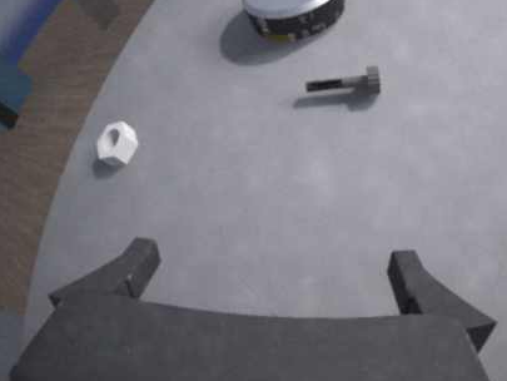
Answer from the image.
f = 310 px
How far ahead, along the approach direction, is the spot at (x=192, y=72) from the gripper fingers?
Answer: 17.4 cm
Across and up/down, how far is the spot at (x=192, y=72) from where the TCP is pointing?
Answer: left by 8.6 cm, up by 5.9 cm
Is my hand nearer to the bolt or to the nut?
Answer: the bolt
